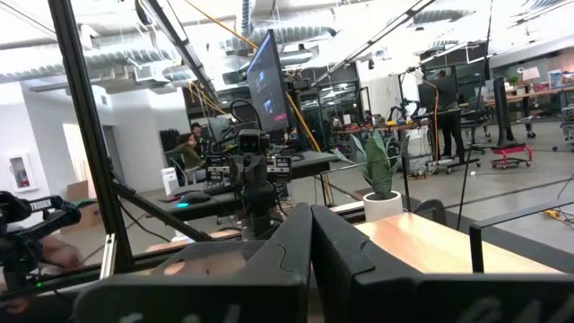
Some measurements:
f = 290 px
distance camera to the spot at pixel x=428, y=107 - 14 feet.
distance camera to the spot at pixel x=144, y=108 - 16 feet.
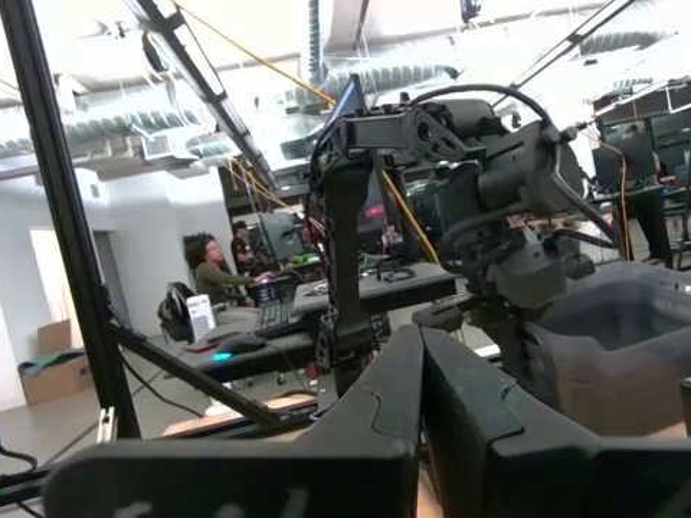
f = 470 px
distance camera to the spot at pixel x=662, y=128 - 14 feet.
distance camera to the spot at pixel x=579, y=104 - 15 feet.
